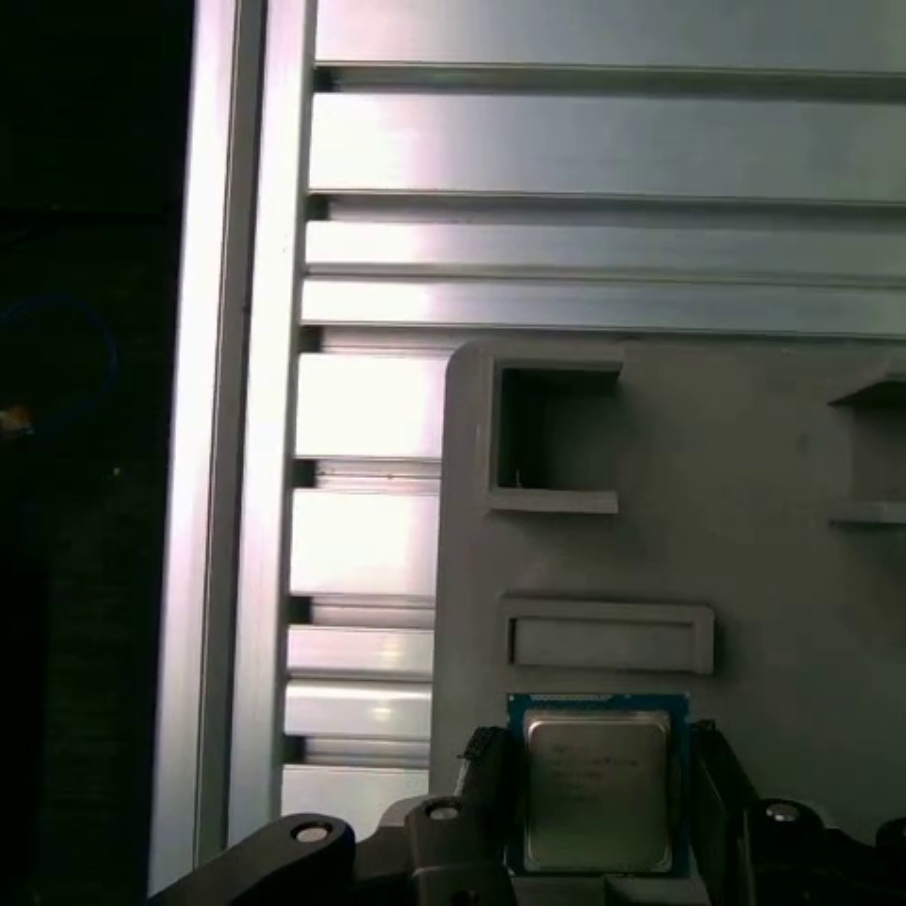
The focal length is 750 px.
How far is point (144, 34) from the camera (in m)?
1.116
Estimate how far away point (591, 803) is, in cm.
14.5
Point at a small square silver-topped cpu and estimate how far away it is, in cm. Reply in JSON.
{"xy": [599, 763], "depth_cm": 14.5}
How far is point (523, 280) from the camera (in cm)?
22.3
